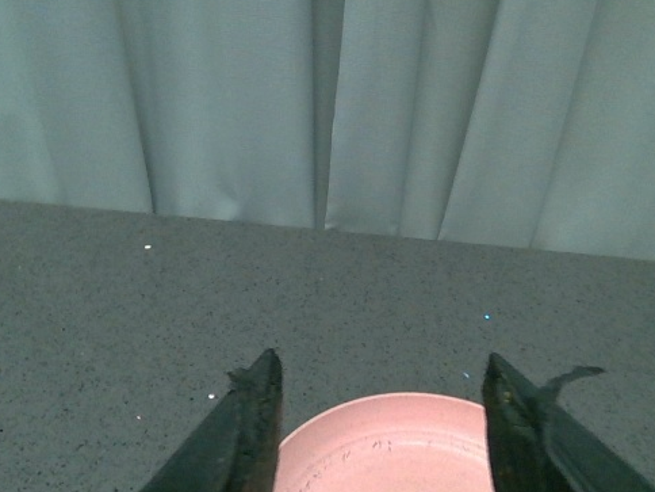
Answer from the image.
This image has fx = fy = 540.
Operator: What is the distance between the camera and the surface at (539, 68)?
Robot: Around 49.2 cm.
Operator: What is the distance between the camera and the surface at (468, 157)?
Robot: Around 54.5 cm.
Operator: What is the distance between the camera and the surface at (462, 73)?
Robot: Around 51.8 cm.
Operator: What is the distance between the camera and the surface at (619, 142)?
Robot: Around 53.4 cm.
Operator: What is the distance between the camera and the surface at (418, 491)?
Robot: Around 33.3 cm.
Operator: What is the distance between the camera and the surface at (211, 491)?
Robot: Around 6.4 cm.
